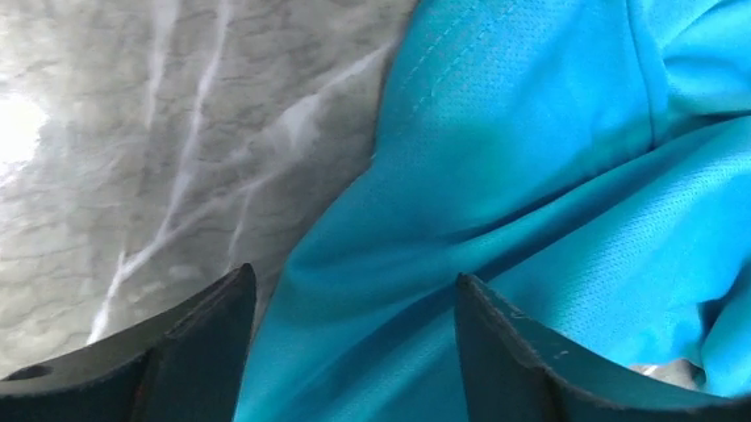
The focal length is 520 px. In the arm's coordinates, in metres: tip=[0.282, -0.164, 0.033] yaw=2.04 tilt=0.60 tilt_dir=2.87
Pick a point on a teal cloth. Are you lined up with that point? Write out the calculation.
Teal cloth: at (584, 151)
Spot straight below the gripper: (343, 269)
Gap right in the image ≈ 0.087 m
Gap up in the image ≈ 0.028 m
Image right, in the arm's axes = (cos(yaw), sin(yaw)) = (cos(2.04), sin(2.04)) = (-0.452, 0.892)
Image up, in the arm's axes = (-sin(yaw), cos(yaw)) = (-0.892, -0.452)
Move = gap right × image right + gap up × image up = 0.087 × (-0.452, 0.892) + 0.028 × (-0.892, -0.452) = (-0.064, 0.065) m
Goal = tip + move = (0.282, -0.164) + (-0.064, 0.065) = (0.218, -0.099) m
Length of the move = √((-0.064)² + 0.065²) = 0.091 m
Lined up (within 0.02 m)? 0.091 ≥ 0.02, so no
